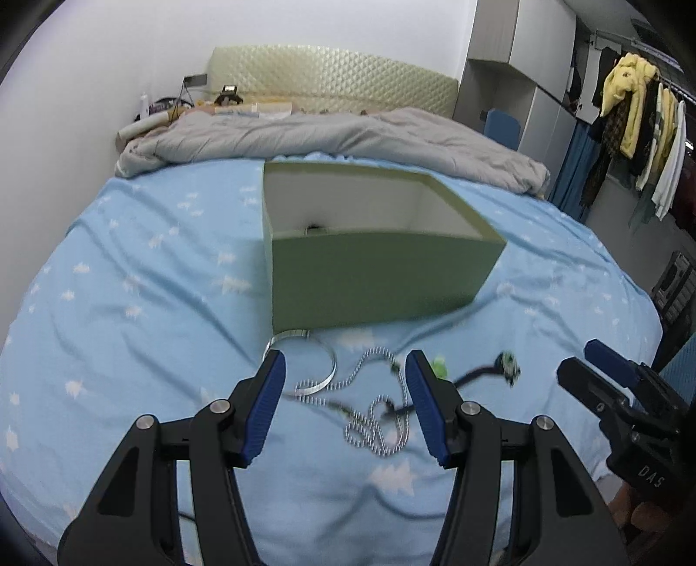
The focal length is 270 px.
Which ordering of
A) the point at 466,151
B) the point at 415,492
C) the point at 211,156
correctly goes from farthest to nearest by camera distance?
the point at 466,151, the point at 211,156, the point at 415,492

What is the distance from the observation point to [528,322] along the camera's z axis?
308mm

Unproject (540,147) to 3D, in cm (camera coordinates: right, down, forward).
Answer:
(155.1, -110.4, 148.6)

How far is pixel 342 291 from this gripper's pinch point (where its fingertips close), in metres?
0.102

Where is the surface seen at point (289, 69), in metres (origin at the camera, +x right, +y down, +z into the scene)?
(-0.346, -1.351, 1.235)

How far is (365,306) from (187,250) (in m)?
0.246

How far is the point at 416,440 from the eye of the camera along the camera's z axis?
18.1 centimetres

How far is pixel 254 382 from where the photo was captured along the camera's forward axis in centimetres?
9.0

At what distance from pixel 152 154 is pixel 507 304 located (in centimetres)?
84.5

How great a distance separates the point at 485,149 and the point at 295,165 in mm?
997

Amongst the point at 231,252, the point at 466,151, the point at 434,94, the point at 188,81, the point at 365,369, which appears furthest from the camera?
the point at 434,94

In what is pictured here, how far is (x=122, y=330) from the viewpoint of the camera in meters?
0.202

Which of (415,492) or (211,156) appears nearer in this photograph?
(415,492)

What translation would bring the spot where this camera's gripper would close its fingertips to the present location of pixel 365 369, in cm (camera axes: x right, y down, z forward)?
(1.9, 3.9, 9.8)

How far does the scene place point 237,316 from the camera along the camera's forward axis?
0.248 meters

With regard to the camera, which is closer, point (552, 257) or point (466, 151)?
point (552, 257)

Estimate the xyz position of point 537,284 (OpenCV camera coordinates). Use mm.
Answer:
(338, -5, 381)

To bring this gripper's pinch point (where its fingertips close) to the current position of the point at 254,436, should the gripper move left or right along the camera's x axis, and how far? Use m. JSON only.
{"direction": "left", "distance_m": 0.028}

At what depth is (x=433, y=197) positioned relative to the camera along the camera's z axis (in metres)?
0.359

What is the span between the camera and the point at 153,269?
0.887 ft

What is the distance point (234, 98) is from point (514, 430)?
1703mm

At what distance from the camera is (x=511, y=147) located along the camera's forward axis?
4.783ft

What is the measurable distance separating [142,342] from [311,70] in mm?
1773

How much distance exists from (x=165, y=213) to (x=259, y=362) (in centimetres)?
33.5

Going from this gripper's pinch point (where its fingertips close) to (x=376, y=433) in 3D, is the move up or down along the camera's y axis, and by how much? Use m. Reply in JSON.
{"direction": "down", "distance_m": 0.079}

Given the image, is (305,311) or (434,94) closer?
(305,311)

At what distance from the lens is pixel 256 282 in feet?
0.950
